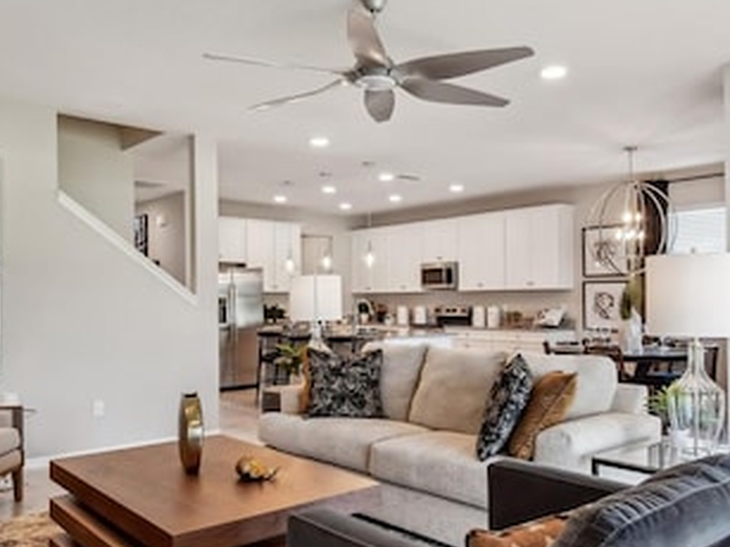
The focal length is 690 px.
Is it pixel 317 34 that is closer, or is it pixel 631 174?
pixel 317 34

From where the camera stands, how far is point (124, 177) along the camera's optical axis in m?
6.46

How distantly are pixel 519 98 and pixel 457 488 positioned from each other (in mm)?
2888

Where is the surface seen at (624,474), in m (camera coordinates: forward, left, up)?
(3.16, -1.26, -0.97)

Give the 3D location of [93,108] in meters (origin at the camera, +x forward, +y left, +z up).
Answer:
(5.29, 1.95, 1.19)

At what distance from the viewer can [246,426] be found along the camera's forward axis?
6637 mm

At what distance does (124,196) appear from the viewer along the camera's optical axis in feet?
21.2

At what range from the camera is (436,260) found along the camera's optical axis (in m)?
9.43

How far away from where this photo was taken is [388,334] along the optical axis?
9259mm

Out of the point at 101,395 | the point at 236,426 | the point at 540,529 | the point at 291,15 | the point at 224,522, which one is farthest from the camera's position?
the point at 236,426

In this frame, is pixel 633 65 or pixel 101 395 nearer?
pixel 633 65

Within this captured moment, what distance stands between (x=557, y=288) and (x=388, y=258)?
2876 millimetres

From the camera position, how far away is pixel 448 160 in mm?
6823

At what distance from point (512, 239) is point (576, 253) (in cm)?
83

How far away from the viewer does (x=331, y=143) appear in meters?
6.19

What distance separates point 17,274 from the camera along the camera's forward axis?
5.12m

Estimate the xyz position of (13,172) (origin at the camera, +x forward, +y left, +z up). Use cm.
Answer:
(513, 245, 70)

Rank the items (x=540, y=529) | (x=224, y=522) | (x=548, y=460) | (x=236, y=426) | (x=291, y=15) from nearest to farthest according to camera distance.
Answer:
1. (x=540, y=529)
2. (x=224, y=522)
3. (x=548, y=460)
4. (x=291, y=15)
5. (x=236, y=426)

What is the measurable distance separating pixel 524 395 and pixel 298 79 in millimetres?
2543

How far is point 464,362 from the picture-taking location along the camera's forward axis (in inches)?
152

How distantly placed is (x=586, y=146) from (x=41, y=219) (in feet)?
14.8

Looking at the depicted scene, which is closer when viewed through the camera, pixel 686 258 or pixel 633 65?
pixel 686 258

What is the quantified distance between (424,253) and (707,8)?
6.48m
